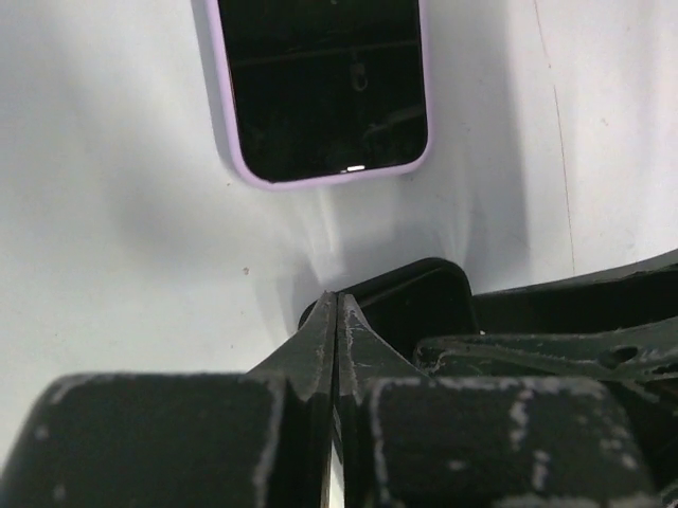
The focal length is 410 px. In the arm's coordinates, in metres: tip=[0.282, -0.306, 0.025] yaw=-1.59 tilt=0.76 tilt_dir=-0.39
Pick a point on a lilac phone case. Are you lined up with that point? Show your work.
Lilac phone case: at (250, 179)
Where the gripper would land if it went straight down: (324, 288)
Gap right in the picture ≈ -0.028 m
Gap up in the picture ≈ 0.042 m
Picture right, in the arm's axes = (cos(yaw), sin(yaw)) = (cos(-1.59), sin(-1.59)) = (-0.019, -1.000)
Picture up, in the arm's axes = (-sin(yaw), cos(yaw)) = (1.000, -0.019)
Move = gap right × picture right + gap up × picture up = -0.028 × (-0.019, -1.000) + 0.042 × (1.000, -0.019) = (0.043, 0.027) m
Target = tip + move = (0.282, -0.306) + (0.043, 0.027) = (0.325, -0.279) m
Distance to move = √(0.043² + 0.027²) = 0.051 m
Lined up (within 0.02 m)? 0.051 ≥ 0.02, so no
